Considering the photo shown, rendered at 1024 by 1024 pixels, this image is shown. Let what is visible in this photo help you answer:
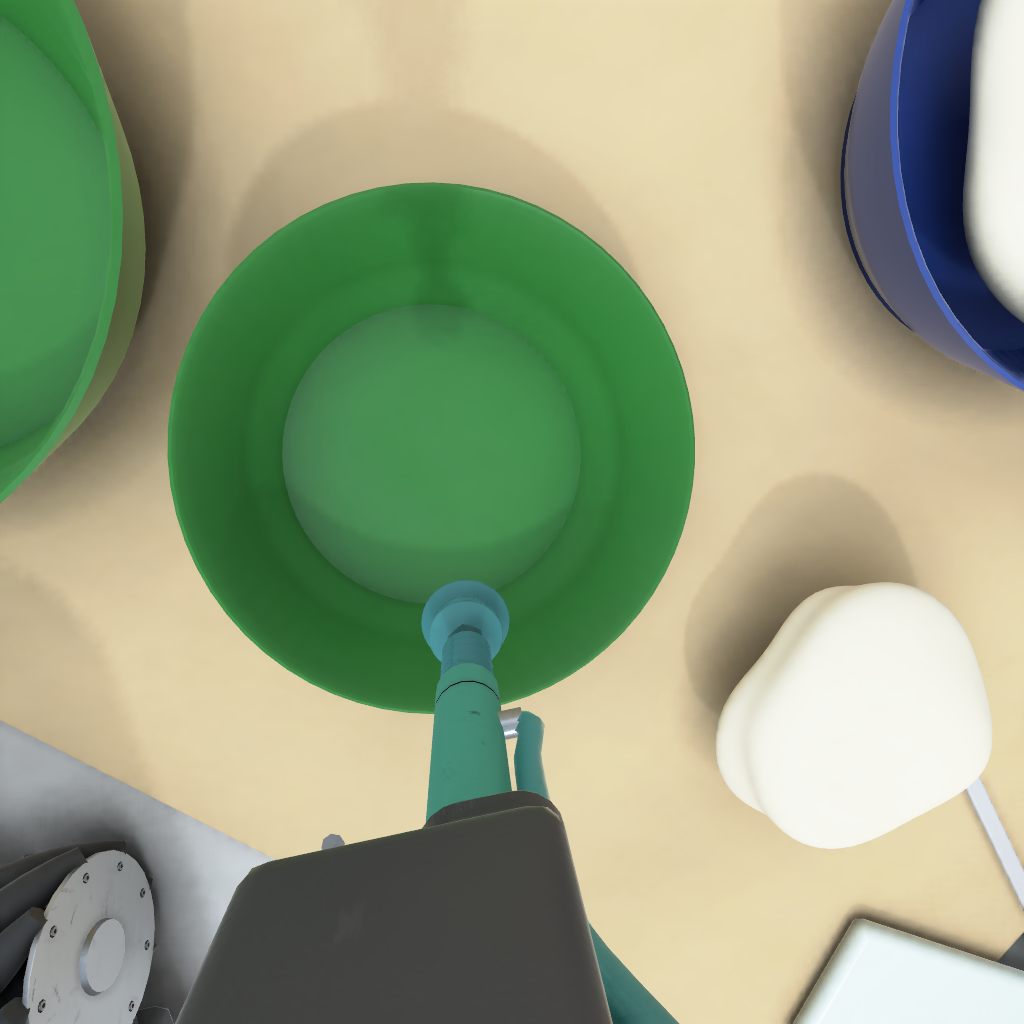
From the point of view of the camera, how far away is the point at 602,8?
351 mm

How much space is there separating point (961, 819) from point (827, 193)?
1.588ft

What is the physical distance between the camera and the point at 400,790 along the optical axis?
1.432 feet

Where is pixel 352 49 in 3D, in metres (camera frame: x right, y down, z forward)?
(-0.091, -0.263, 0.345)

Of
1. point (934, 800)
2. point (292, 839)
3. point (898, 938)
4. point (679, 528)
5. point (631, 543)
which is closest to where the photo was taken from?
point (679, 528)

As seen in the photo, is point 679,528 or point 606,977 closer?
point 606,977

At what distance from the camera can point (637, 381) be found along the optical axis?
0.346 m

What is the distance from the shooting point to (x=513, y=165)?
0.363 meters

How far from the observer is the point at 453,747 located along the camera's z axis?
13.2 centimetres

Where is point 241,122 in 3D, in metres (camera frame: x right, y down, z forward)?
(-0.155, -0.223, 0.347)

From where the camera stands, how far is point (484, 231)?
311 millimetres

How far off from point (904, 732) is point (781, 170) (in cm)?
35.1

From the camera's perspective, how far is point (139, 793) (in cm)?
43.3

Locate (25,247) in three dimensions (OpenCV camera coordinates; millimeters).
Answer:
(-276, -150, 344)

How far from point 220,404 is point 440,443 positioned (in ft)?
0.405

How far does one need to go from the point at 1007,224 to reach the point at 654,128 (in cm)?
19.5

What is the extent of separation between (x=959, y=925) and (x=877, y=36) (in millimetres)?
648

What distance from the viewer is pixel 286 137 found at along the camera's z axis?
1.149ft

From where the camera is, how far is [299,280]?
0.300m

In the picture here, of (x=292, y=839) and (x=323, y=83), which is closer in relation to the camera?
(x=323, y=83)

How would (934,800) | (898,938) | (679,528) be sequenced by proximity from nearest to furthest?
1. (679,528)
2. (934,800)
3. (898,938)

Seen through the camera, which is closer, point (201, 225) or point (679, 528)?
point (679, 528)

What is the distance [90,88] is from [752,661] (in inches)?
20.66
